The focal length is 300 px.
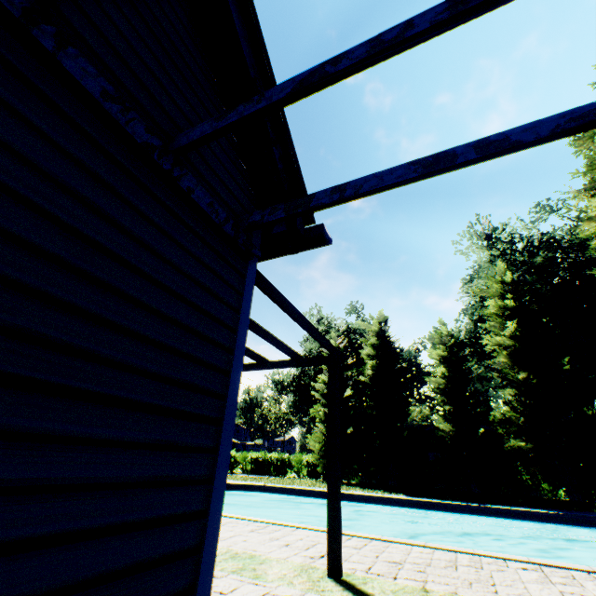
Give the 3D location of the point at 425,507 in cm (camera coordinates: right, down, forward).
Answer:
(587, 970, 1377)

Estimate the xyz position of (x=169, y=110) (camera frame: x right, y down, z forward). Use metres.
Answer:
(-0.89, -1.30, 2.06)

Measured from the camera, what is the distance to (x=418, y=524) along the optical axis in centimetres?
1359

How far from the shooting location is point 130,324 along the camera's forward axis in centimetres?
154

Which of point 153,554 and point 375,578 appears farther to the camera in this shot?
point 375,578

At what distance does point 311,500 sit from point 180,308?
17.7 metres

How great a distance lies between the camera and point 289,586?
3.59 meters

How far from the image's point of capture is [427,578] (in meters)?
4.07

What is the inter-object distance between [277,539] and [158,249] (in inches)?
245

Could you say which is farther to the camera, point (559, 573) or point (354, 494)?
point (354, 494)

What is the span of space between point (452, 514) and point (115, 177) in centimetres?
1742

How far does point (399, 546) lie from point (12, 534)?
672cm

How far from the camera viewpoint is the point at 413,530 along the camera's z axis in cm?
1357

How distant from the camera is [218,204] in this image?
2408 millimetres

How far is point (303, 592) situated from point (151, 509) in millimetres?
3135

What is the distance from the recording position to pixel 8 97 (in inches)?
47.6

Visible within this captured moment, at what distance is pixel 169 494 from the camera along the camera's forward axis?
62.0 inches

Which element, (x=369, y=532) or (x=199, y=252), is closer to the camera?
(x=199, y=252)

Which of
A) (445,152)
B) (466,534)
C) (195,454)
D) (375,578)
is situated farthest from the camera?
(466,534)

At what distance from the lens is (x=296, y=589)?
11.4ft

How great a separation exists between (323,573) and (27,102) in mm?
5588

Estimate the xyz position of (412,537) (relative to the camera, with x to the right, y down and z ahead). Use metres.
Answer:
(5.16, 10.85, 13.48)

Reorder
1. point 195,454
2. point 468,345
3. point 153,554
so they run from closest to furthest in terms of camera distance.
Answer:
1. point 153,554
2. point 195,454
3. point 468,345
